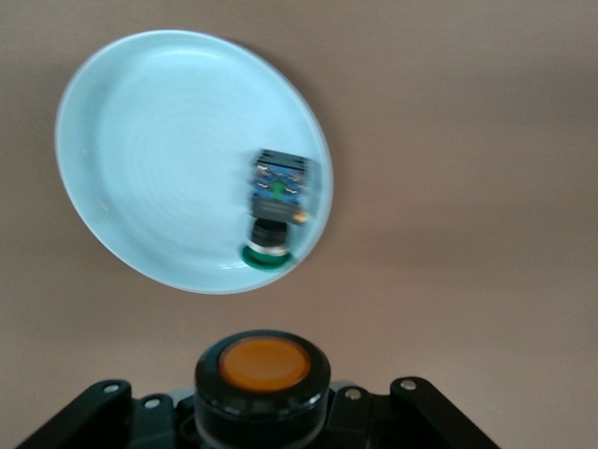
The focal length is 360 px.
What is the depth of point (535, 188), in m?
0.249
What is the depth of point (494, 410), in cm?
35.5
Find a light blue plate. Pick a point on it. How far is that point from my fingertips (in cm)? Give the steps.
Where the fingertips would meet: pixel (279, 365), depth ≈ 16.4 cm
Light blue plate: pixel (169, 114), depth ≈ 24.2 cm
Forward = object depth - fingertip depth = 24.2 - 16.4 = 7.8 cm
Right of the fingertips ≈ -7.9 cm
Down from the fingertips ≈ -13.9 cm
Distance = √(forward² + right² + down²) = √(7.8² + (-7.9)² + (-13.9)²) = 17.8 cm
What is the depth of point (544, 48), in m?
0.210
